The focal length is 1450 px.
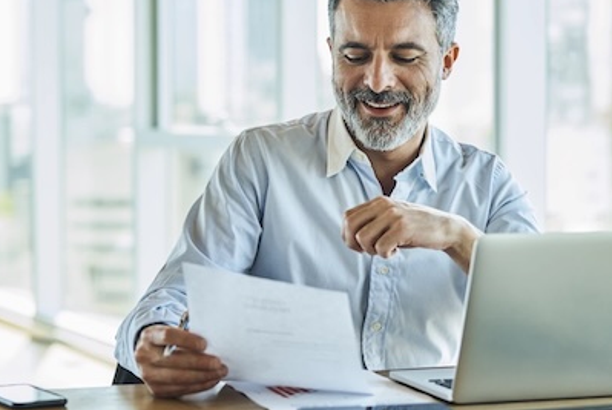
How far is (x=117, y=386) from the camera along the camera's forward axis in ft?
7.51

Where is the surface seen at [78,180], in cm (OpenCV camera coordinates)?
(-130, -14, 826)

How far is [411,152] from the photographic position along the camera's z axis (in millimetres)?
2761

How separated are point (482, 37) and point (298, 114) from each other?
1.06 meters

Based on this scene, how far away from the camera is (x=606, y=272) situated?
197 centimetres

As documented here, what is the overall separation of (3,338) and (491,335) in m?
6.46

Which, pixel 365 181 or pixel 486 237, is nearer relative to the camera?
pixel 486 237

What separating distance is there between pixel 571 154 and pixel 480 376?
8.11ft

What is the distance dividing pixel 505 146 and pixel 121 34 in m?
3.78

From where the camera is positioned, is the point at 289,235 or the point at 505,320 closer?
the point at 505,320

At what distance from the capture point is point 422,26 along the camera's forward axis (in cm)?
260

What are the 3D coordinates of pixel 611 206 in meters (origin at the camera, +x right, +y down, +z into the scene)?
(0.91, 0.00, 4.33)

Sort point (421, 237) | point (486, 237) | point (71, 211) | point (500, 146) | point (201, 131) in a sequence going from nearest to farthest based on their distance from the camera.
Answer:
point (486, 237)
point (421, 237)
point (500, 146)
point (201, 131)
point (71, 211)

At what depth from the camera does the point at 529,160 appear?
429 cm

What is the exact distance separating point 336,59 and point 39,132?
6.09m

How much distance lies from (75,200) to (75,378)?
1793 mm

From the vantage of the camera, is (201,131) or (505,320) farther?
(201,131)

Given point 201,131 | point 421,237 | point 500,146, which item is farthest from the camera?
point 201,131

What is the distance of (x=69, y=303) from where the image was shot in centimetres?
835

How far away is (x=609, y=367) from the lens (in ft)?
6.82

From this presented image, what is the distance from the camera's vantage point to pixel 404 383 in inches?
86.4

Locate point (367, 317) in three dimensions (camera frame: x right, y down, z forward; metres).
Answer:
(0.11, 0.20, 2.59)

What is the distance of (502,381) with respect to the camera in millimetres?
2030
